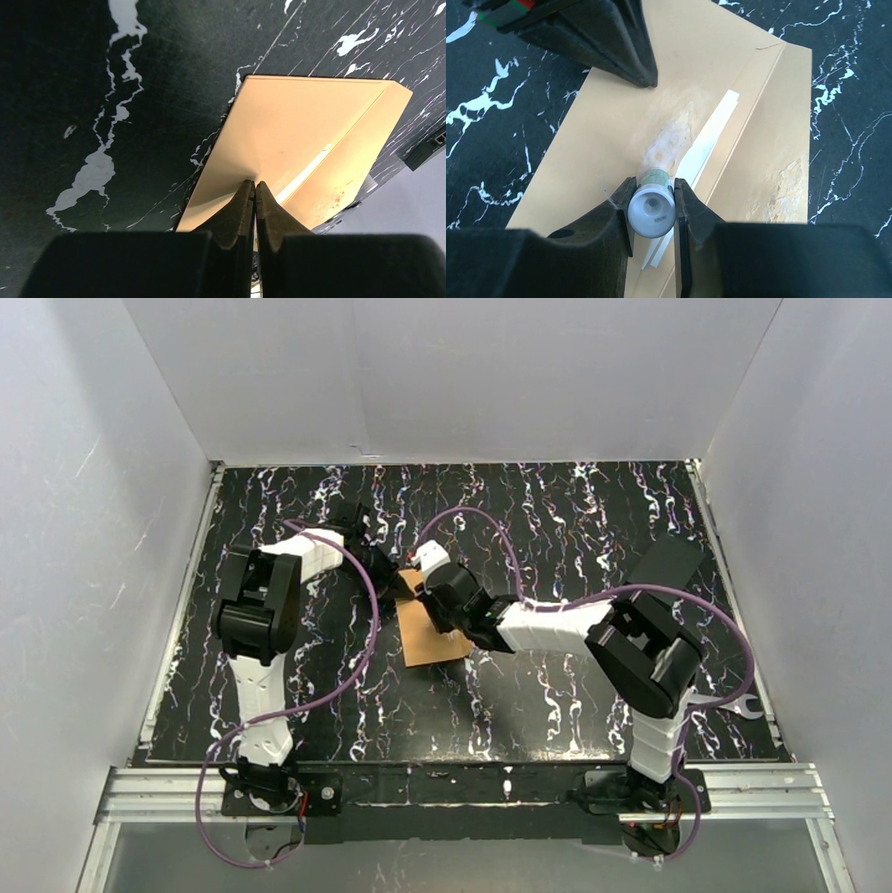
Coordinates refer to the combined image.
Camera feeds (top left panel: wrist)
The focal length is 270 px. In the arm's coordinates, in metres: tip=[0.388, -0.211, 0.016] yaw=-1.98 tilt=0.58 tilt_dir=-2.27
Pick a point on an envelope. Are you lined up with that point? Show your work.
Envelope: pixel (297, 130)
Going straight down, the gripper lands at: (251, 181)
Offset right in the picture ≈ 0.025 m
Offset up in the picture ≈ 0.032 m
Picture right, in the arm's axes = (cos(yaw), sin(yaw)) = (cos(-1.98), sin(-1.98)) = (-0.398, -0.917)
Picture up, in the arm's axes = (-sin(yaw), cos(yaw)) = (0.917, -0.398)
Move = offset right * picture right + offset up * picture up = 0.025 * (-0.398, -0.917) + 0.032 * (0.917, -0.398) = (0.019, -0.036) m
Goal = tip + move = (0.388, -0.211) + (0.019, -0.036) = (0.407, -0.247) m
Length of the move = sqrt(0.019^2 + (-0.036)^2) = 0.041 m
Lined up (within 0.02 m)? 0.041 >= 0.02, so no
